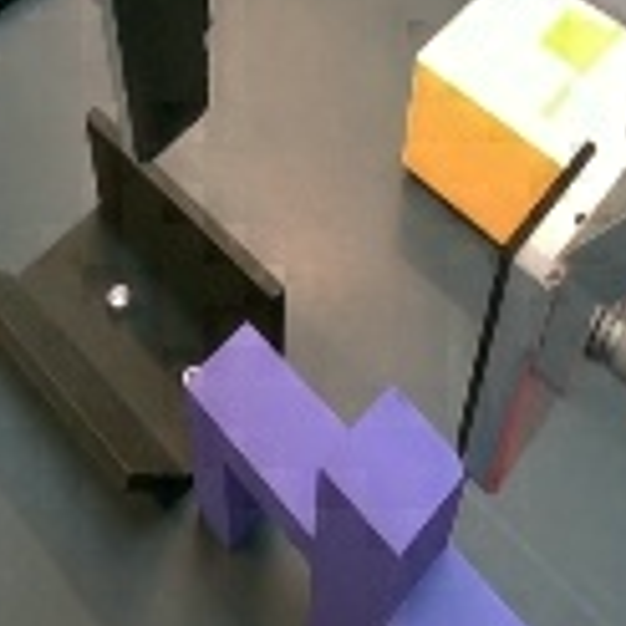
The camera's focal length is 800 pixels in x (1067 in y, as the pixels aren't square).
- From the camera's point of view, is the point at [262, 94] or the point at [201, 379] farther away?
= point at [262, 94]
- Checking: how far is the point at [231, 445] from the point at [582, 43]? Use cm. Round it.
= 26
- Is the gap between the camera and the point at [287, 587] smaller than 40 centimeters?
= Yes
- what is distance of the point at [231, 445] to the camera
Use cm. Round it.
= 26
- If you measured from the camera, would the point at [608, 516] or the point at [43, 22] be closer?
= point at [608, 516]
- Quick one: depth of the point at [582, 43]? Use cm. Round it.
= 41
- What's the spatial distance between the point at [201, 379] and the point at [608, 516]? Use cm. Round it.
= 18
